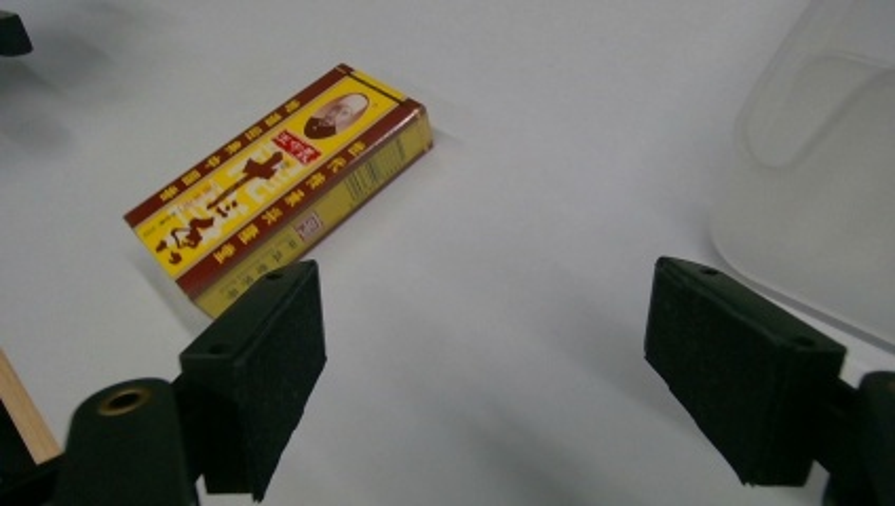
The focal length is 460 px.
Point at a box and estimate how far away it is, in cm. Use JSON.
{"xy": [273, 190], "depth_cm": 18.1}
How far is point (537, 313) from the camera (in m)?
0.163
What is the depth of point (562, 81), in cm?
22.9
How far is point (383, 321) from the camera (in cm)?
17.0
